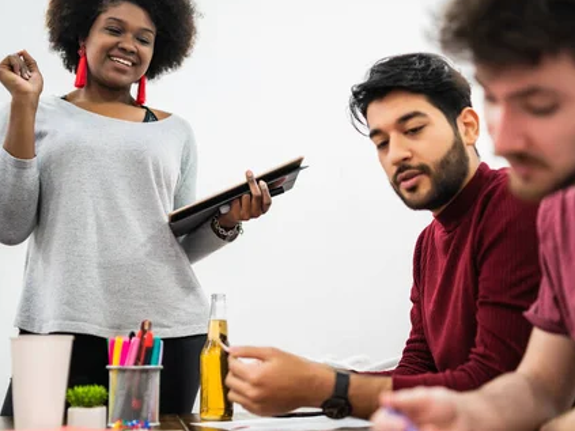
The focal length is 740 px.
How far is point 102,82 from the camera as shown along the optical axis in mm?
1874

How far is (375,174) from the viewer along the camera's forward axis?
3068mm

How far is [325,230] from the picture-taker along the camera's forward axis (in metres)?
3.00

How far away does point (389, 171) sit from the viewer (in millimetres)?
1534

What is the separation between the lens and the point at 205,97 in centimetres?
303

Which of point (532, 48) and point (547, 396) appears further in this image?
point (547, 396)

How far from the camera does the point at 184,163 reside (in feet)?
6.41

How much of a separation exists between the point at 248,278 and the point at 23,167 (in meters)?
1.40

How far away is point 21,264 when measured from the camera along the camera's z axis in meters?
2.81

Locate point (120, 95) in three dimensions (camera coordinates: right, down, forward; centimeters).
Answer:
(-43, -31, 192)

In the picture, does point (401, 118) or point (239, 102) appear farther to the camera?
point (239, 102)

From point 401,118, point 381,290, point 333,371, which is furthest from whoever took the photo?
point 381,290

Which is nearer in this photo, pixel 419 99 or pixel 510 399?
pixel 510 399

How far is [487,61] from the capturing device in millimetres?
777

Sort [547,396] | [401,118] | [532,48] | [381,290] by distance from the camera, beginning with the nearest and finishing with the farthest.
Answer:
[532,48] → [547,396] → [401,118] → [381,290]

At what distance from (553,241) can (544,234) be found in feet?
0.10

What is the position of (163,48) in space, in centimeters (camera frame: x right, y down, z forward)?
(-37, -50, 225)

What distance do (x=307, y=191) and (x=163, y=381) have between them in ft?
4.97

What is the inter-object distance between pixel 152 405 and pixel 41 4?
2.24 m

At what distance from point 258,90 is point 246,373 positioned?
7.00ft

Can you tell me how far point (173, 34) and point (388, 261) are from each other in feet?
4.24

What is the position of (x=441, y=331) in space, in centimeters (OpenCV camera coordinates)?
(30, 23, 143)

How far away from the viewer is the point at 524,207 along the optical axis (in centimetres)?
131
